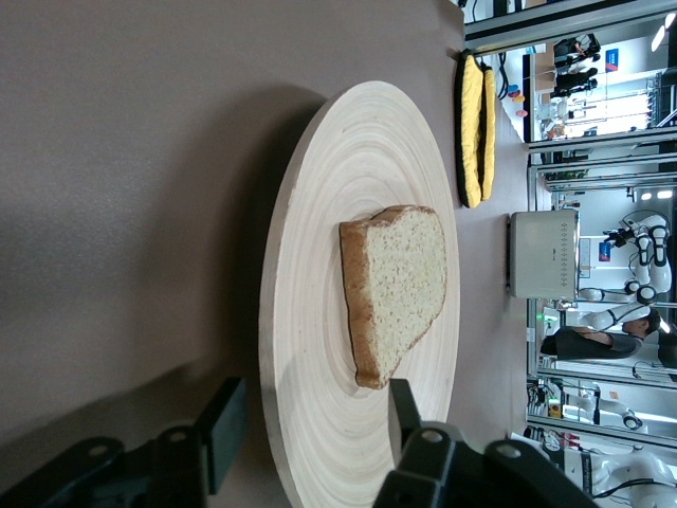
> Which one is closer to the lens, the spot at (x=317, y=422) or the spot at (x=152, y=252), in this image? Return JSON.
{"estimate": "spot at (x=152, y=252)"}
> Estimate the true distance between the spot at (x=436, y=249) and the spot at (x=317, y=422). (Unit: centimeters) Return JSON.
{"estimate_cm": 19.2}
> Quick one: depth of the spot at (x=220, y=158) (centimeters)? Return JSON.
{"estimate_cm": 19.5}
